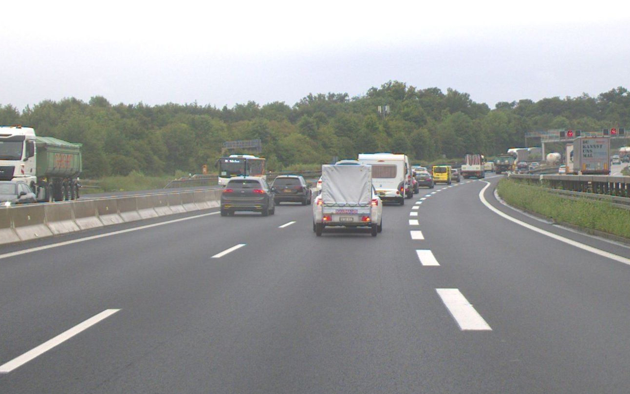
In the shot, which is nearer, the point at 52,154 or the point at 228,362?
the point at 228,362

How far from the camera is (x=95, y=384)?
12.1 metres

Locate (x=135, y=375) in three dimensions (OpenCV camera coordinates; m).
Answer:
(-1.38, 1.36, 12.85)

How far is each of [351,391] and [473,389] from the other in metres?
0.88

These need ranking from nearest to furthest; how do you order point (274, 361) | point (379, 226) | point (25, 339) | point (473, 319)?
point (274, 361)
point (25, 339)
point (473, 319)
point (379, 226)

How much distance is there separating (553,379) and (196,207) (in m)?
51.5

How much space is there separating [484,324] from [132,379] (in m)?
5.50

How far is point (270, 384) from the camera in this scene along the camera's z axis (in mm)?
12096

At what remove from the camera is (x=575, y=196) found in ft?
202

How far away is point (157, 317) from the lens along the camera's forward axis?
18.1 m

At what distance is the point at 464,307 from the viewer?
1925 cm

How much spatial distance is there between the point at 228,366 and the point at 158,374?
0.57 m

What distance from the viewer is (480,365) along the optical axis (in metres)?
13.3

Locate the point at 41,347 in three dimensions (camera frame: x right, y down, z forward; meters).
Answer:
(-2.44, 1.33, 14.95)

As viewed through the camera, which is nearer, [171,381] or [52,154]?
[171,381]

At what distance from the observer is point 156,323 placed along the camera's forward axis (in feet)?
56.6

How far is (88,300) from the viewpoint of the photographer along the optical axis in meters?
20.1

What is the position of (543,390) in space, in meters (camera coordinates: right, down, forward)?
(1.65, 1.39, 12.02)

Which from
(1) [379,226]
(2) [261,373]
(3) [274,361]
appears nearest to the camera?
(2) [261,373]

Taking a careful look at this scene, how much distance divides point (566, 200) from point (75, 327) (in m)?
47.4

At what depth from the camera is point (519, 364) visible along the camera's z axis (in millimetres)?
13285

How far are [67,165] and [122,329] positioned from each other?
6371 cm
